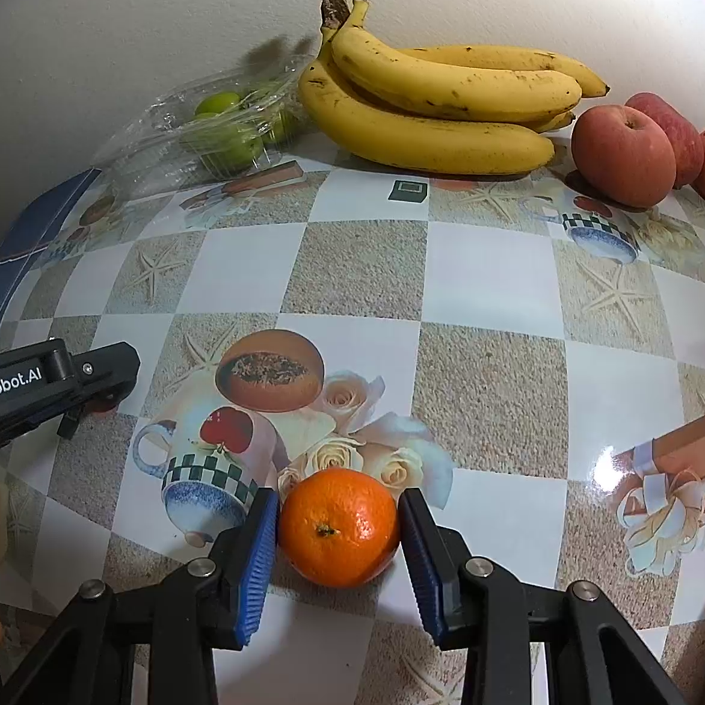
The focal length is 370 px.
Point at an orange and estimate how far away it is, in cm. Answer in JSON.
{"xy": [338, 532], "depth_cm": 10.2}
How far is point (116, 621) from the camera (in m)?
0.061
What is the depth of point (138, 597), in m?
0.070
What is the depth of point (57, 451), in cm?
17.9
